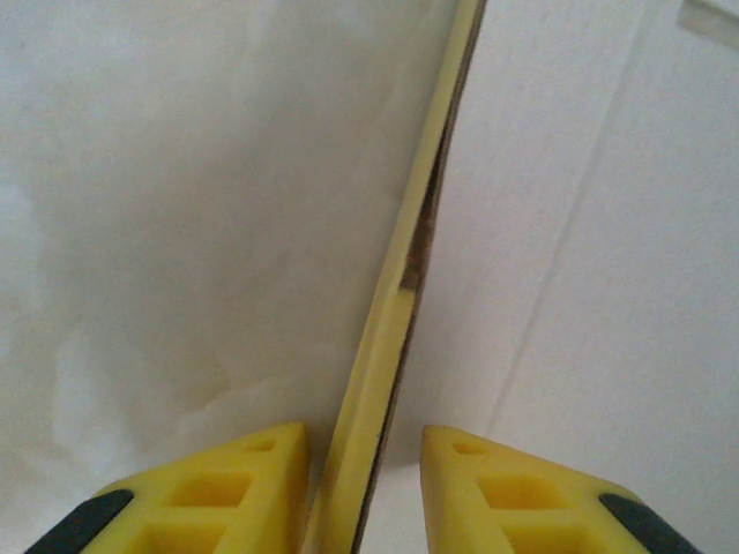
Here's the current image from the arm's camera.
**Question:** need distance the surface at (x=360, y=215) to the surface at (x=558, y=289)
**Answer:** 4 centimetres.

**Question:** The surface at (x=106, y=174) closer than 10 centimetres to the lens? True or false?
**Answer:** True.

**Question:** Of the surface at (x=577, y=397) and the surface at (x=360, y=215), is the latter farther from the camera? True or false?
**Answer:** False.

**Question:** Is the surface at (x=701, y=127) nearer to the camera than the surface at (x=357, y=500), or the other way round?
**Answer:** The surface at (x=357, y=500).

